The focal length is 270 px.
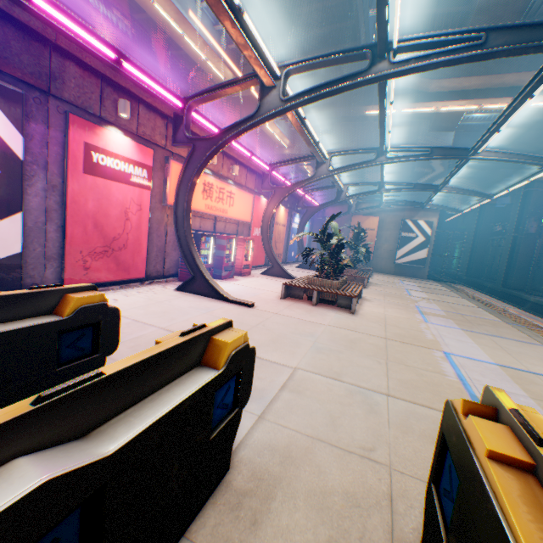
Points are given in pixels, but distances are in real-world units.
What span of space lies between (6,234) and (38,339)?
494 centimetres

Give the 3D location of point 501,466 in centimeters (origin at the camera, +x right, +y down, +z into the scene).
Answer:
(106, 90, 126)

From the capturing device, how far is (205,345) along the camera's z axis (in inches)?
87.2

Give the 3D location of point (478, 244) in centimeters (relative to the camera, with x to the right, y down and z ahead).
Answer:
(3027, -392, 3978)

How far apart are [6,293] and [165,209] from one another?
8.13 m

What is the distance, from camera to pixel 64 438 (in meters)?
1.24

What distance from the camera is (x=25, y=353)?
2.50 m

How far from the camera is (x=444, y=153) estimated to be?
12.2m

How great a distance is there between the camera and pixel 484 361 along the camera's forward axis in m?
6.25

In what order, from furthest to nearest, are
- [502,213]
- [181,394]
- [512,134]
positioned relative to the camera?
[502,213]
[512,134]
[181,394]

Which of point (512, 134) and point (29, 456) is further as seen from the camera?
point (512, 134)

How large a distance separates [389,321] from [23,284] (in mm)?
9990

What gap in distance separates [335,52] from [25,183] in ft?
26.4

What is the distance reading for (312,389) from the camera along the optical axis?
13.5 ft

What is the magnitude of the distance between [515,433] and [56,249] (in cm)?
878

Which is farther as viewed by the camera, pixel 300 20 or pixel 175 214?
pixel 300 20

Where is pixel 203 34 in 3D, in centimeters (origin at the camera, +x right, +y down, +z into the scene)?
(-423, -1467, 1680)

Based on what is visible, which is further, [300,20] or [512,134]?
[512,134]

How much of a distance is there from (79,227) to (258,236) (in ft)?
36.6

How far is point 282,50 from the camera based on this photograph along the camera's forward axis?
17.0 metres

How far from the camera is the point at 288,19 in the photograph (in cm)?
1524

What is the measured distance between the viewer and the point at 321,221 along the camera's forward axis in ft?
99.2

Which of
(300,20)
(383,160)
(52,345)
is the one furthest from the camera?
(300,20)
